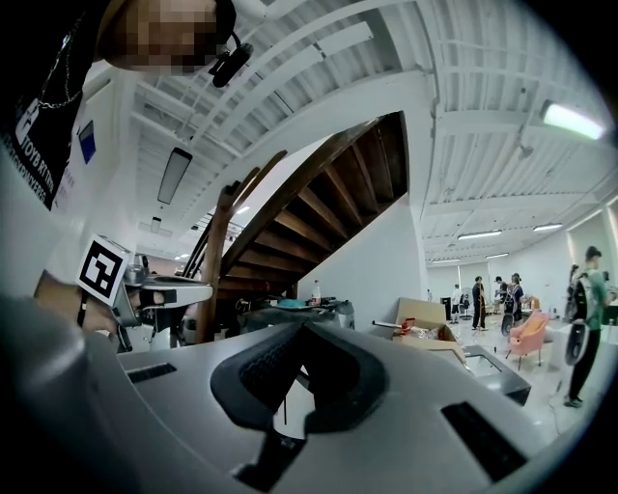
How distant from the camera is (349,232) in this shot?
6.591 feet

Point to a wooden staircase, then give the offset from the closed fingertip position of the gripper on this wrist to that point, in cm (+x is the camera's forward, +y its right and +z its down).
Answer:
[319,193], offset (121.3, 12.5, -58.3)

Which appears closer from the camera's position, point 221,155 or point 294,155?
point 294,155

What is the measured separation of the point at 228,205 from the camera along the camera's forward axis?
57.50 inches

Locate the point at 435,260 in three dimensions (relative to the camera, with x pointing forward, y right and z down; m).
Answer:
(5.103, 5.568, 0.502)

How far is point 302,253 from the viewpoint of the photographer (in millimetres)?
1819

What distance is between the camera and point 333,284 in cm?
203.3

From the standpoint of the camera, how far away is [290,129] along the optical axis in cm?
92.7

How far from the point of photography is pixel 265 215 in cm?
114.9

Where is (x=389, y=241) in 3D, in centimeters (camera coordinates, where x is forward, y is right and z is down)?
(177.9, 110.2, -10.3)

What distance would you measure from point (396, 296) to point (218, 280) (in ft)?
6.814

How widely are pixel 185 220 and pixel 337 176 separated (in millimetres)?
3125

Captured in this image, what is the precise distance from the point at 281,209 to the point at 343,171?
0.665 metres

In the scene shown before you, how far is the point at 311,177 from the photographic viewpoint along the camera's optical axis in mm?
981

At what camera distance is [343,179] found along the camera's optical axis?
1304mm

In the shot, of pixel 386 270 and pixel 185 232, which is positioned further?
pixel 185 232

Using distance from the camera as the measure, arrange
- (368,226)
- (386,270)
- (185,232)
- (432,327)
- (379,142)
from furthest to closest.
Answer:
(185,232) > (368,226) > (386,270) > (432,327) > (379,142)

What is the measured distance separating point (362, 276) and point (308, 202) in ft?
4.114
